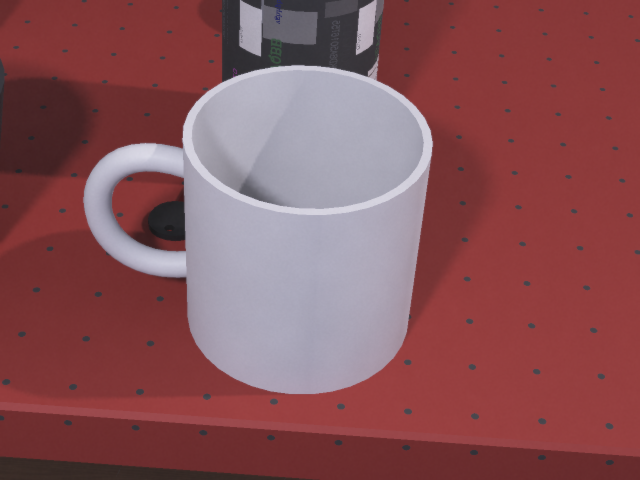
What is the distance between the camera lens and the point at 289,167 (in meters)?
0.474

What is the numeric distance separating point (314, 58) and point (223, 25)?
0.044 meters

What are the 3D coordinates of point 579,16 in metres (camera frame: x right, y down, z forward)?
(0.137, -0.118, 0.648)

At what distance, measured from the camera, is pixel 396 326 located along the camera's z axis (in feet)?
1.453

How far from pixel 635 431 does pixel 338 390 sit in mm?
106

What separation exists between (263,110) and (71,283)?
0.102 metres

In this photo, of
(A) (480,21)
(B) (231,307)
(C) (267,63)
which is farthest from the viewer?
(A) (480,21)

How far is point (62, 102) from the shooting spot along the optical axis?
56.6 centimetres

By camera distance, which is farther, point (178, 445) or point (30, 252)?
point (30, 252)

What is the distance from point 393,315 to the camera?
0.436 metres

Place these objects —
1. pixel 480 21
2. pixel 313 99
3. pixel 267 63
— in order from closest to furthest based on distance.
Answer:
pixel 313 99 → pixel 267 63 → pixel 480 21

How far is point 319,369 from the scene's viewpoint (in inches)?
16.99

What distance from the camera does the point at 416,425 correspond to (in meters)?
0.431

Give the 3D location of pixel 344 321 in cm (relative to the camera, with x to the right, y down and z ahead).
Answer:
(0.8, 2.8, 41.9)

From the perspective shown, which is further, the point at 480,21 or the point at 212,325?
the point at 480,21

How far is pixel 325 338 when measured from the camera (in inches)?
16.60

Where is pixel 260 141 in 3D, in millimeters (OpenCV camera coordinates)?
(-22, -37, 461)

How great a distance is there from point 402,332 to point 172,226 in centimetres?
11.0

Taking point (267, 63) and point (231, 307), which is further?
point (267, 63)

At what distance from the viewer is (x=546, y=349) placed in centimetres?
46.2

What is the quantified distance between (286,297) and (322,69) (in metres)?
0.090

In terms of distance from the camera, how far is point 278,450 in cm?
43.6

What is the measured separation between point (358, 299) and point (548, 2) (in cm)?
30.5
